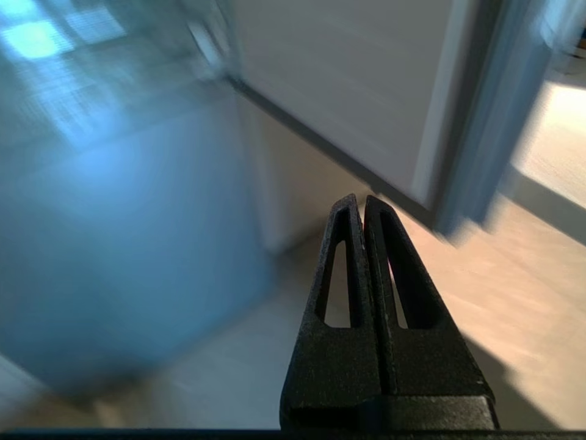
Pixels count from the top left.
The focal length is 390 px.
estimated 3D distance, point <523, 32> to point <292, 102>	0.32 m
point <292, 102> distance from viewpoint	0.55 m
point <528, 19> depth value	0.27 m
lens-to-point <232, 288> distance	1.11 m
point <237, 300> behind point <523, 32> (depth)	0.89 m
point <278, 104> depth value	0.58 m
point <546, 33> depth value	0.29 m
